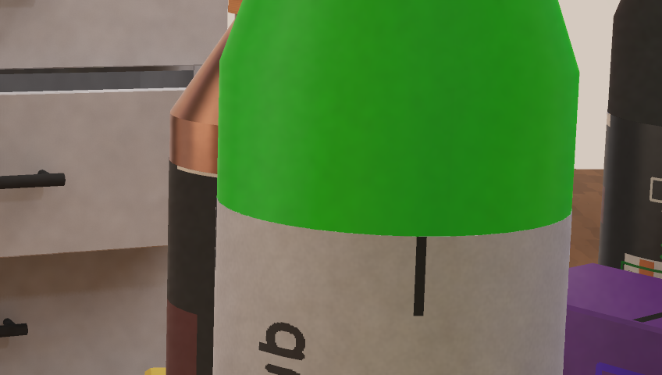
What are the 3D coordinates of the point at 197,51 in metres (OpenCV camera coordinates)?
(-0.122, -0.124, 1.513)

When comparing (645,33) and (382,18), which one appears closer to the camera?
(382,18)

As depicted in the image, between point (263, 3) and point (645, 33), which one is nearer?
point (263, 3)

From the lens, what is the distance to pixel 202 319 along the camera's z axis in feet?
1.60

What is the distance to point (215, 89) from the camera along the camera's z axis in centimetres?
48.2

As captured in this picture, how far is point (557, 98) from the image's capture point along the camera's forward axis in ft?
0.86

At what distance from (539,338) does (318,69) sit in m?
0.06

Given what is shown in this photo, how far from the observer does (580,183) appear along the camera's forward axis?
4839mm

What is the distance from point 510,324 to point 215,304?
52mm

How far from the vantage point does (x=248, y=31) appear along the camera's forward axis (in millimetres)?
264

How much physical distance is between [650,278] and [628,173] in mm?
44

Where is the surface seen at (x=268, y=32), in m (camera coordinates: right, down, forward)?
(-0.010, -0.024, 0.259)

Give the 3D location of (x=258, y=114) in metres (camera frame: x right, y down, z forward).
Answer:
(-0.011, -0.011, 0.260)

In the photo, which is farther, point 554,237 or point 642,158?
point 642,158

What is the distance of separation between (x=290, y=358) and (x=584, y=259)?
142.49 inches

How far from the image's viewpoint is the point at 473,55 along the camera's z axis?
0.25 meters

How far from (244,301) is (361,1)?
5.2 centimetres

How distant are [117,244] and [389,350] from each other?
49.02 inches

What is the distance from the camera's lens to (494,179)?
0.835 ft

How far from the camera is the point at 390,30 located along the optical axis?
25.0 cm

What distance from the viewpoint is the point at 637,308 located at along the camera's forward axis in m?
0.33
